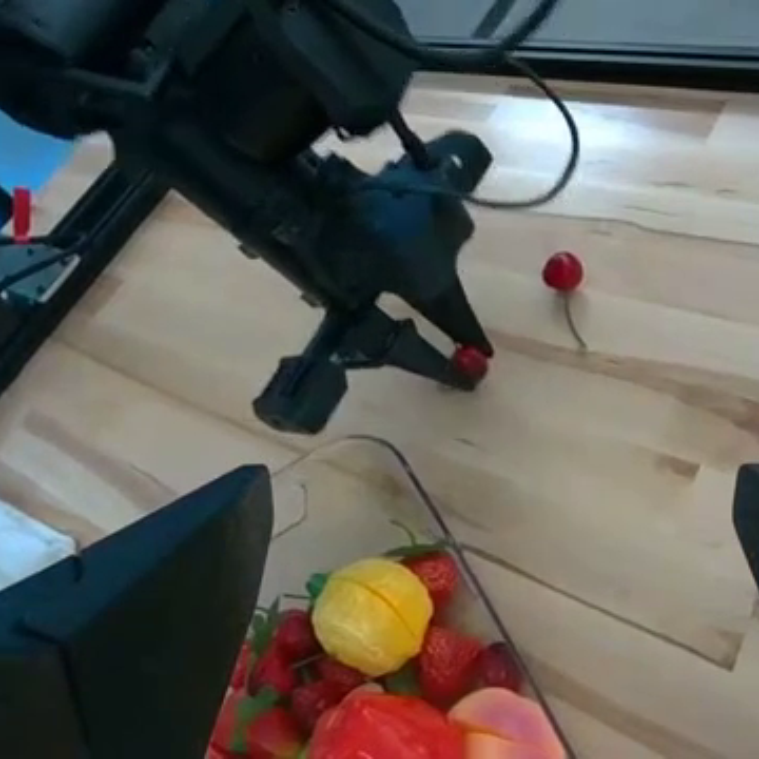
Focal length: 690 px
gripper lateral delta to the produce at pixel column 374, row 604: left: 1.9in
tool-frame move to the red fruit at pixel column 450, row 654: left: 0.6in, down: 6.8in and forward: 6.0in
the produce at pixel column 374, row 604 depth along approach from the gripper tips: 5.8in
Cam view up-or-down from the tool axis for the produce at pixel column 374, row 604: down
